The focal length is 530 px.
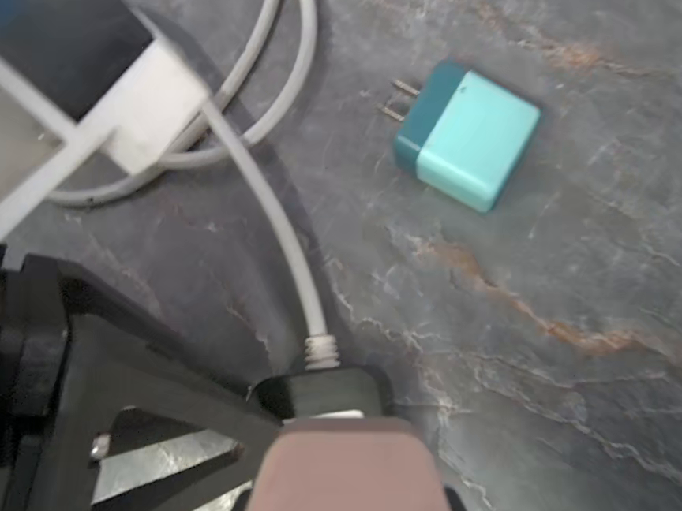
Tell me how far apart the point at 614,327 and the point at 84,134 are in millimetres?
190

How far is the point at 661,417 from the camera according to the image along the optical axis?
19.5 centimetres

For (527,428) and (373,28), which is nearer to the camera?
(527,428)

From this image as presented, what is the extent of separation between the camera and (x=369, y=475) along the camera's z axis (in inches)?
2.84

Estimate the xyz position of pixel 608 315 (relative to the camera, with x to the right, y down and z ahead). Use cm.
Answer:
(10.2, 2.0, 20.5)

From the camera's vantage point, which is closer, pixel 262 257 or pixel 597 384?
pixel 597 384

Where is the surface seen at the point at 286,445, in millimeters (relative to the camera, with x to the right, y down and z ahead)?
(-8, 26, 82)

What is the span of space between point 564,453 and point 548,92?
13.6 centimetres

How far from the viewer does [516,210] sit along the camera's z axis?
0.219 metres

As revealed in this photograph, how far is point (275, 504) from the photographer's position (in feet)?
0.214

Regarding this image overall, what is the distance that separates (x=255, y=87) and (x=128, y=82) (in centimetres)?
12.5

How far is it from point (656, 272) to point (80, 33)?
0.208 m

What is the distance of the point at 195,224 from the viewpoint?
0.245 m

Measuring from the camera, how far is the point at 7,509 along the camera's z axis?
12.5cm

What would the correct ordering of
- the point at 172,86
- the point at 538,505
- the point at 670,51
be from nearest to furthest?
the point at 172,86, the point at 538,505, the point at 670,51

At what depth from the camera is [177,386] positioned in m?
0.147

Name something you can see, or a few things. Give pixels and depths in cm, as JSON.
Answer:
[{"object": "pink plug", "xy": [343, 500], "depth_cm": 6.6}]

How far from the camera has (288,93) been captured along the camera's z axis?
23.4 centimetres
